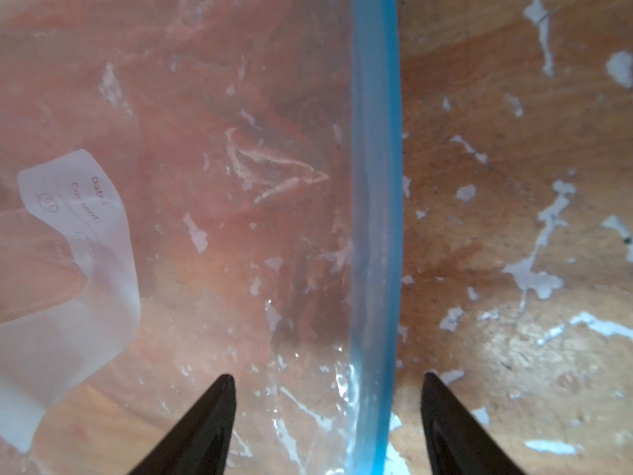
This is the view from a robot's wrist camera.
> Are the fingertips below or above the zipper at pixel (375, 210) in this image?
Below.
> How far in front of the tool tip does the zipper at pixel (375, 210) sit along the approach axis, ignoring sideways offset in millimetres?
About 38 mm.
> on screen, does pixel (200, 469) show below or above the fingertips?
Below.
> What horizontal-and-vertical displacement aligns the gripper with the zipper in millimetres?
Right 21 mm, up 47 mm.
